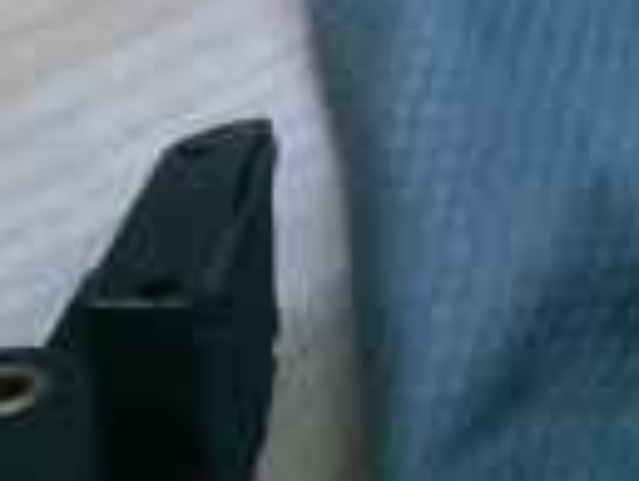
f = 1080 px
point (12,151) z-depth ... 126 mm
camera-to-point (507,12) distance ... 118 mm
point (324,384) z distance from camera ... 109 mm
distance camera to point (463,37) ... 114 mm
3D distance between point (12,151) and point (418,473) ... 62 mm
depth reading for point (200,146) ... 96 mm
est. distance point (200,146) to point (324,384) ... 28 mm
